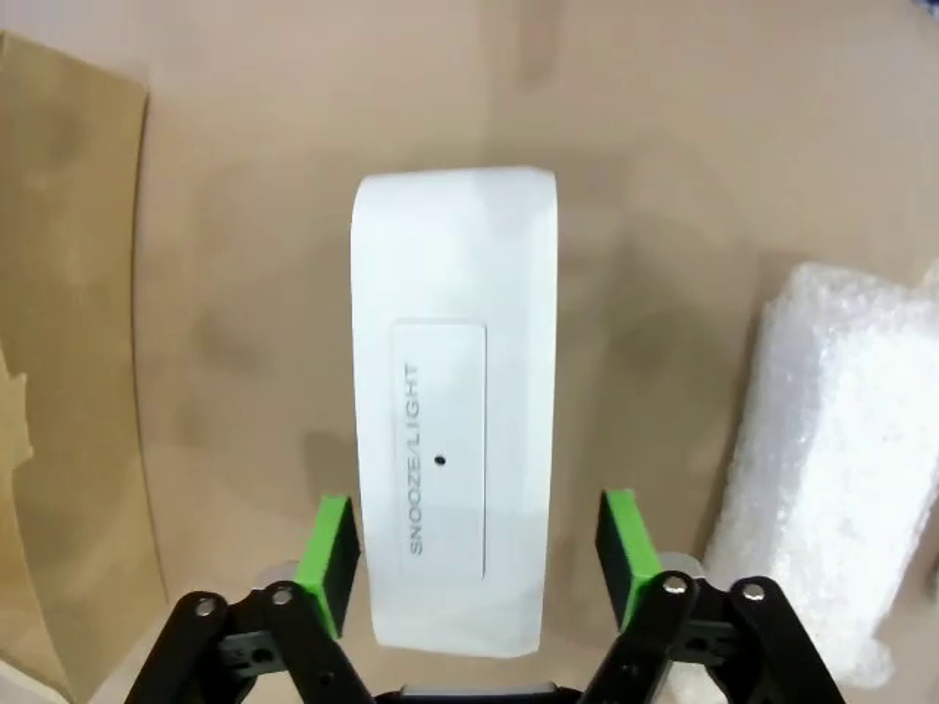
- Across, is the unwrapped clock bigger than 0.1 m? (yes/no)
- no
- What's farther from the viewpoint: the unwrapped clock or the table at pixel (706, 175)?
- That's the table.
